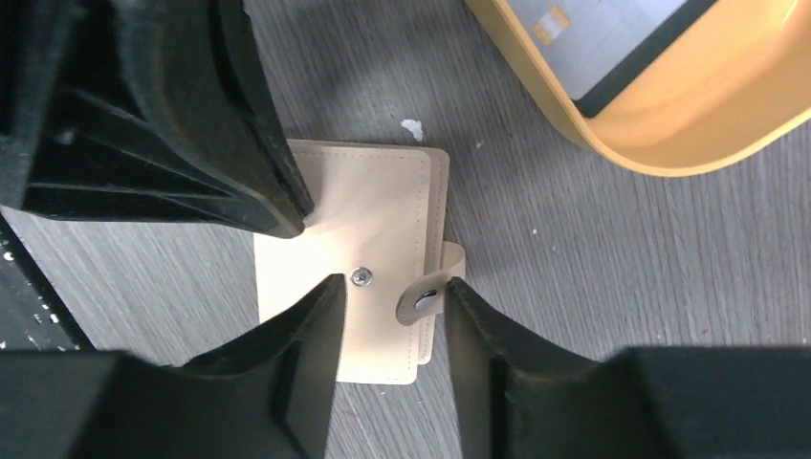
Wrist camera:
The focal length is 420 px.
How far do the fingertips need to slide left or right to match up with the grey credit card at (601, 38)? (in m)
0.073 right
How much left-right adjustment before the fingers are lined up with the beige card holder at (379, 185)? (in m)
0.005 left
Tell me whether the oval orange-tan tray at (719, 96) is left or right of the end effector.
right
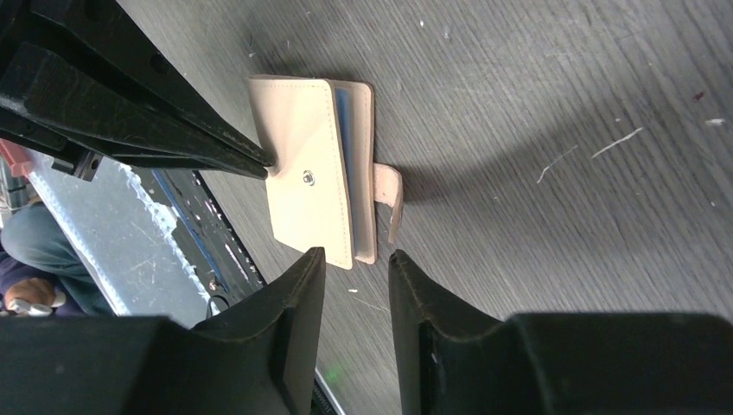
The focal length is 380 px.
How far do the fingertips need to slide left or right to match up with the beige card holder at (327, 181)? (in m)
0.015 left
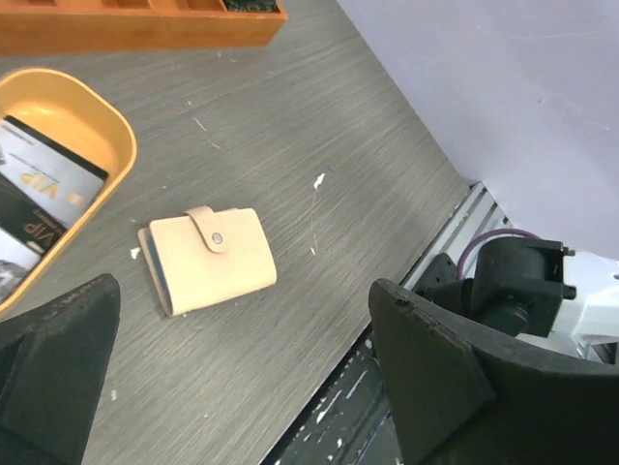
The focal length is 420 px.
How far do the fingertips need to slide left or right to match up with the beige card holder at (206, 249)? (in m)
0.033 left
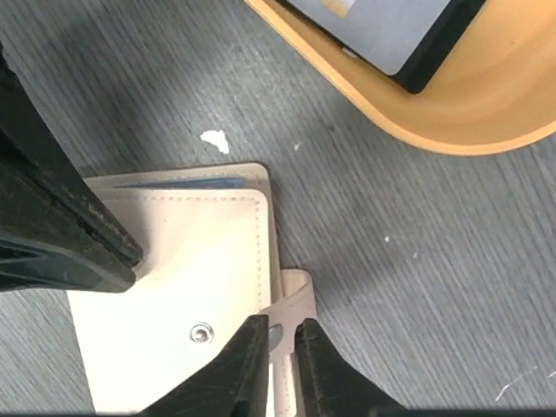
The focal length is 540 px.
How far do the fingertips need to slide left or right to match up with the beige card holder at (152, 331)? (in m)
0.046 left
